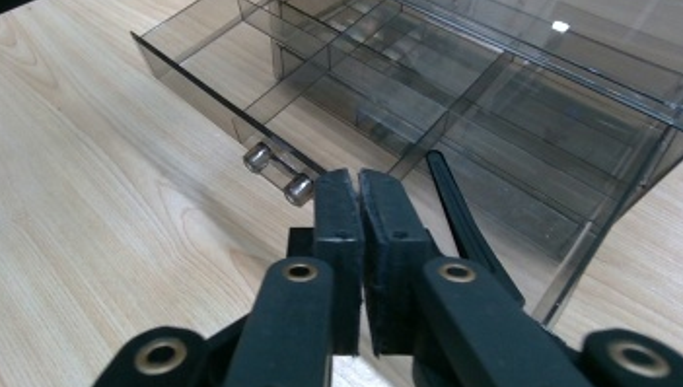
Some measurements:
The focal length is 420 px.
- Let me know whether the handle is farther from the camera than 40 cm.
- no
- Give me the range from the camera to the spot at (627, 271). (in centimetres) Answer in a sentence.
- The z-distance from the camera to the spot at (627, 271) is 24.1 cm.
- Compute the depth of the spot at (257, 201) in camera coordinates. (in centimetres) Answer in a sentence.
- The distance from the camera to the spot at (257, 201) comes out to 25.9 cm.
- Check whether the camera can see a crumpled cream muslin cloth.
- no
